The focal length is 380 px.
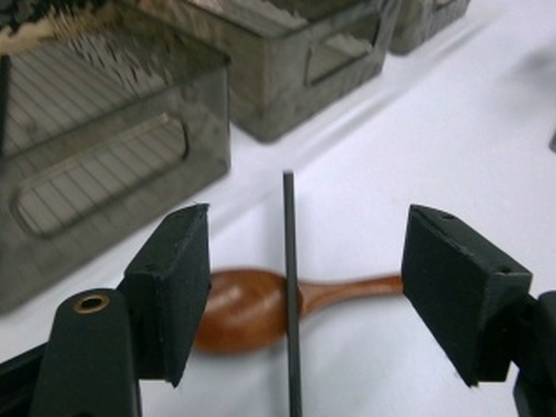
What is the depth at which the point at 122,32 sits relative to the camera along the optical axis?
252 mm

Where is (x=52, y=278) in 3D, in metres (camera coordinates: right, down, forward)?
(-0.111, 0.035, 0.184)

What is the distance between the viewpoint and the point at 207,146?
214 mm

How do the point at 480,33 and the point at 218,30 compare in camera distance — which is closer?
the point at 218,30

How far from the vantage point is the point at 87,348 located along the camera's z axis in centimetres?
5.7

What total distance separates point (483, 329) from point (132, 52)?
0.266m

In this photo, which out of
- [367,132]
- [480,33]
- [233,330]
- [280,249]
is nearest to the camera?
[233,330]

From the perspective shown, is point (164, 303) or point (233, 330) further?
point (233, 330)

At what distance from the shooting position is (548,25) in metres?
0.416

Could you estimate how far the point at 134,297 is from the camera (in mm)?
71

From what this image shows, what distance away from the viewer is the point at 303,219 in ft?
0.743

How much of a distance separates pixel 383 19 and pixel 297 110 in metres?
0.098

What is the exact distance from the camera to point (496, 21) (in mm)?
415

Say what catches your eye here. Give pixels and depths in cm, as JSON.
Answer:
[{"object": "black chopstick", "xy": [289, 287], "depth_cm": 18.0}]

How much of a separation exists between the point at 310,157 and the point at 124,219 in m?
0.128

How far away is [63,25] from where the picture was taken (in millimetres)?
330

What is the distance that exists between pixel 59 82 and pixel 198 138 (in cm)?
17.6

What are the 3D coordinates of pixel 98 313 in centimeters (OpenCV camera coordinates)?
(-3.1, 1.8, 6.4)
